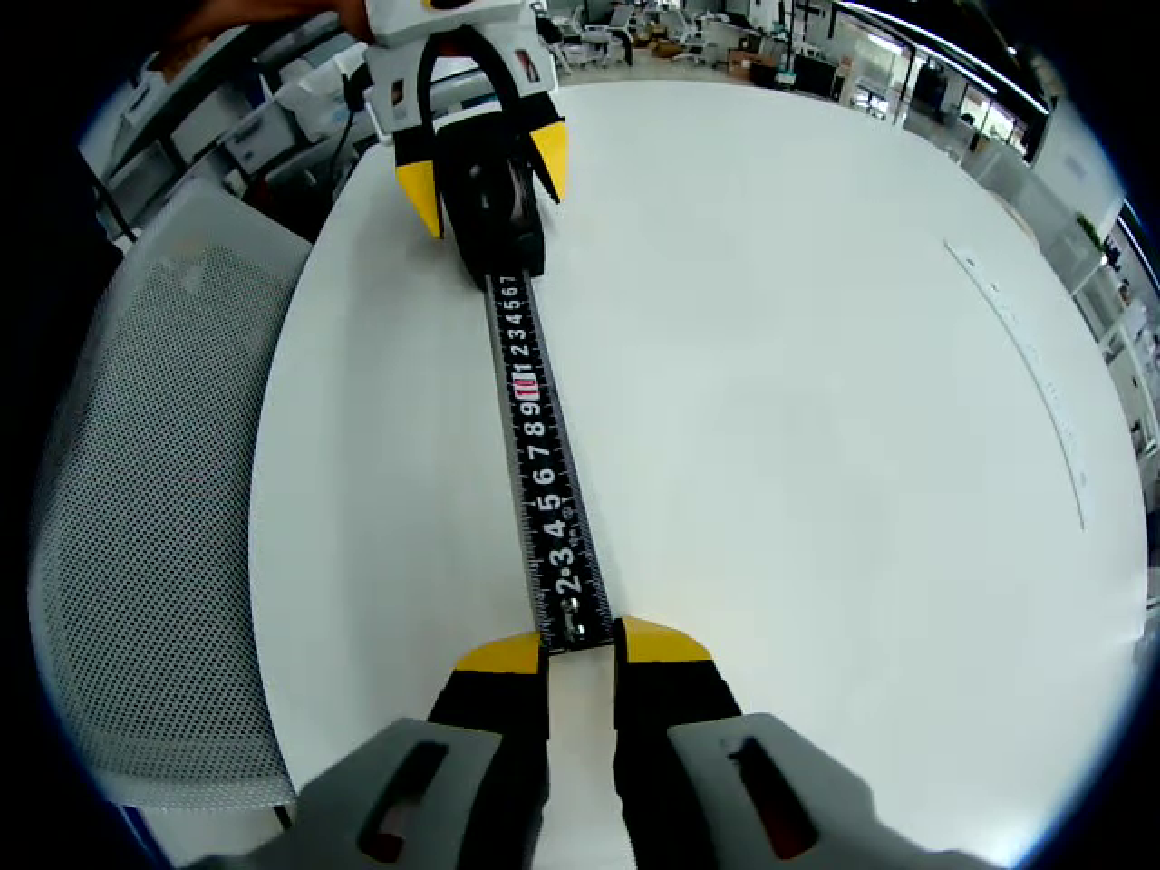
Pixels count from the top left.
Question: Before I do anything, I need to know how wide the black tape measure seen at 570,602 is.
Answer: 2.2 centimeters

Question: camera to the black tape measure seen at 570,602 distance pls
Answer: 11.4 centimeters

